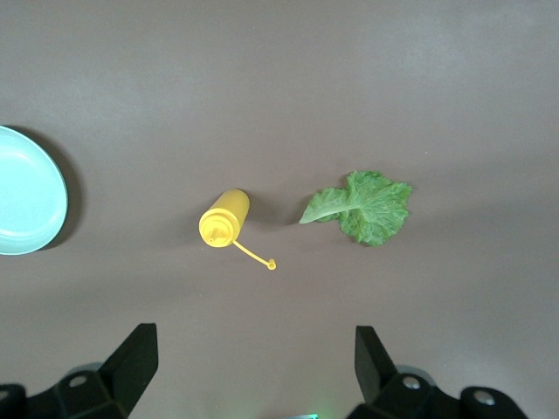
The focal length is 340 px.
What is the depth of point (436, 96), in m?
0.49
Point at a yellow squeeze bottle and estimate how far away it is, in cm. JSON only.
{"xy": [222, 222], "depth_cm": 38.1}
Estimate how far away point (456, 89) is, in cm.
48.9
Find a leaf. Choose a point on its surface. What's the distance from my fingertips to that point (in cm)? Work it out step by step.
Where the fingertips would meet: pixel (259, 333), depth: about 16.4 cm
Leaf: pixel (369, 211), depth: about 51.1 cm
Forward = object depth - fingertip depth = 51.1 - 16.4 = 34.7 cm
Right of the fingertips: about 14.4 cm
Down from the fingertips: about -5.9 cm
Total distance = sqrt(forward^2 + right^2 + down^2) = sqrt(34.7^2 + 14.4^2 + (-5.9)^2) = 38.0 cm
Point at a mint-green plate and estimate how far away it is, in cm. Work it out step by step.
Location: (33, 196)
Edge pixels: (33, 142), (33, 250)
Apparent size = 250 - 142 = 108 px
True size: about 16.8 cm
Distance = focal length * true size / apparent size = 340 * 16.8 / 108 = 52.9 cm
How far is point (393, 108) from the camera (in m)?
0.49
